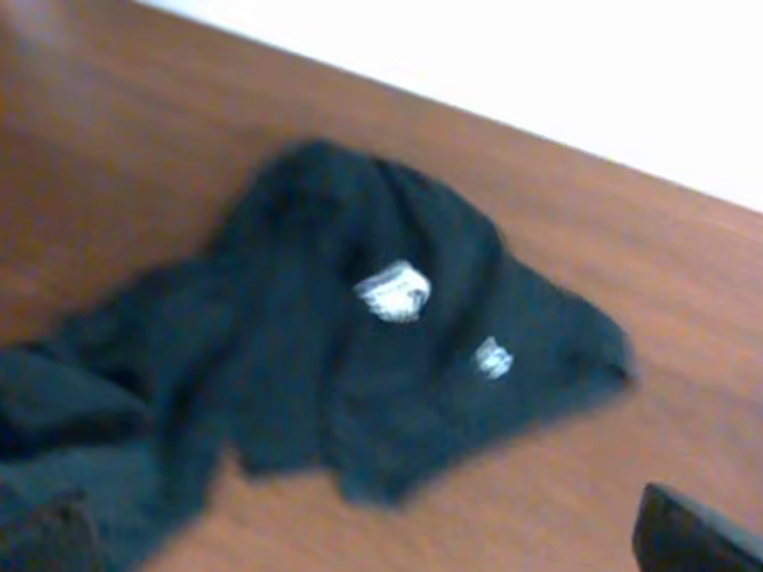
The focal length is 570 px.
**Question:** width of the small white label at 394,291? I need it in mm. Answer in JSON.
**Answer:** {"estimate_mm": 34}

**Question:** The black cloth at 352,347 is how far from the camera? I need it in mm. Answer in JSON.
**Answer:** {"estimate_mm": 319}

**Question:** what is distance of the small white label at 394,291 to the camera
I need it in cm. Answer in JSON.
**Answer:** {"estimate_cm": 32.4}

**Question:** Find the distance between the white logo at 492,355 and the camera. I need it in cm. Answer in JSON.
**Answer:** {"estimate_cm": 31.8}

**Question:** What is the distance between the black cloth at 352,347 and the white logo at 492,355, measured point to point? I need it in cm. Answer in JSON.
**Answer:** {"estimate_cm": 7.8}

